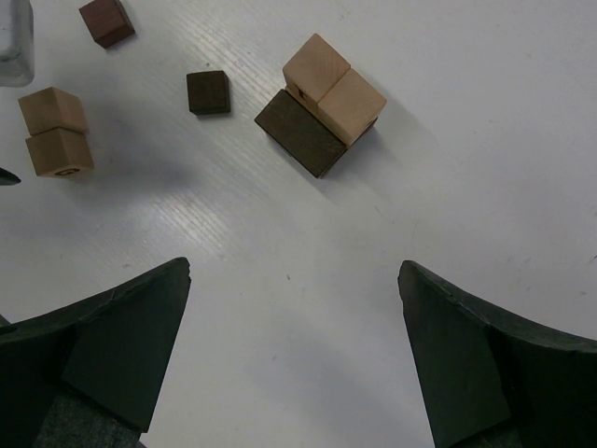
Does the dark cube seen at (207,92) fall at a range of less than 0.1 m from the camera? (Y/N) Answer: N
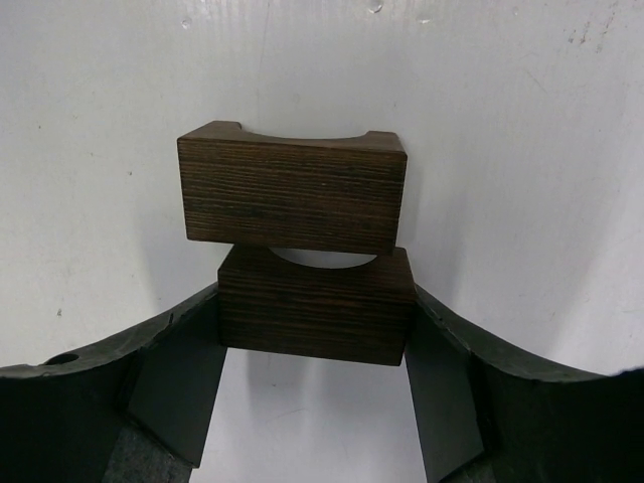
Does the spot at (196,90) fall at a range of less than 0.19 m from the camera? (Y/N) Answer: Y
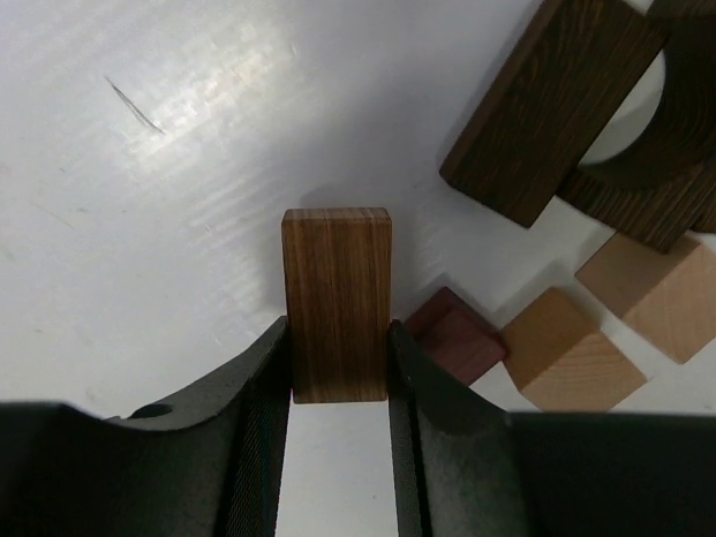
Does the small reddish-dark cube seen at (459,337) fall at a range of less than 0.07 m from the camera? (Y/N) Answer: N
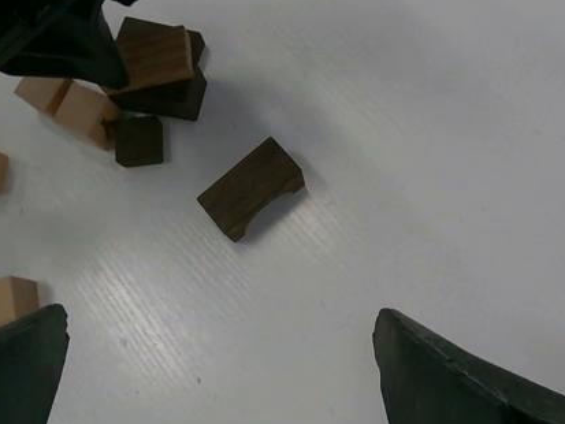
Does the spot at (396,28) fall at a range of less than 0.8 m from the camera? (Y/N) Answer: Y
